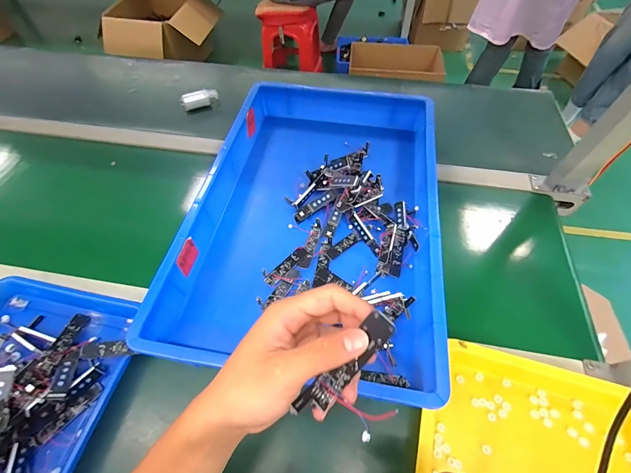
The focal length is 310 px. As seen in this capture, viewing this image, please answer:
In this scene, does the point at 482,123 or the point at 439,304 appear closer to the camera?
the point at 439,304

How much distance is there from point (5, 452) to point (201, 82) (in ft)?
2.750

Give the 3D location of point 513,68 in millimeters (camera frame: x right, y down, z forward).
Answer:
(1444, -1224, 2250)

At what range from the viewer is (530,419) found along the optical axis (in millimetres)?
367

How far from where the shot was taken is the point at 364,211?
1.717 ft

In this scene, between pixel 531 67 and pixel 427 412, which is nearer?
pixel 427 412

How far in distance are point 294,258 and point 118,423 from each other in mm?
313

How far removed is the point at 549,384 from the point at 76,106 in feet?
4.872

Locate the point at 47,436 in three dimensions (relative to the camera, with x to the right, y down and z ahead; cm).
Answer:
(-31.6, 23.7, 36.3)

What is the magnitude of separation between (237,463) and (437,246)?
1.199 ft

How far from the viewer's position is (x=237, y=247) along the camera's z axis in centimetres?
51.7

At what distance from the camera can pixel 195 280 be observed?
0.473 meters

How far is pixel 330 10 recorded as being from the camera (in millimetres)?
2144

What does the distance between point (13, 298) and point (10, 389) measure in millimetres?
163

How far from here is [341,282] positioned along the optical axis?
1.506ft

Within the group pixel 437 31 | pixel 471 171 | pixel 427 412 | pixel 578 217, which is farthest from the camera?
pixel 437 31

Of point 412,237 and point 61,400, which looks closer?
point 61,400

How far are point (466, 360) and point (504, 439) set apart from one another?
8.9cm

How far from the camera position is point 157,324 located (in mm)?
388

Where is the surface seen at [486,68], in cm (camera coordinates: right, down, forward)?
(97.7, -96.5, 176.4)

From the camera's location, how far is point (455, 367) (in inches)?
15.55

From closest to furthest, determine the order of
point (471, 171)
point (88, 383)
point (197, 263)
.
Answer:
point (88, 383), point (197, 263), point (471, 171)

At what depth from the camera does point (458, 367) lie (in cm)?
39.6
